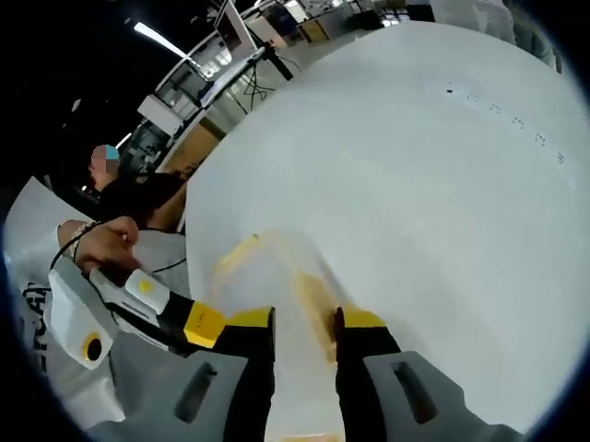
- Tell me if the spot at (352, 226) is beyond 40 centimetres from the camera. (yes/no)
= no
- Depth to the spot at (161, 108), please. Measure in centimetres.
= 320
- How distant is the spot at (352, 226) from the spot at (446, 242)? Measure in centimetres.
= 10
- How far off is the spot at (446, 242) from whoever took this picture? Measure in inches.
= 6
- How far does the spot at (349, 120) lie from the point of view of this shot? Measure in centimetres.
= 28
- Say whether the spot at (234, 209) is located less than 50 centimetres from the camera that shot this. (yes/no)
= yes
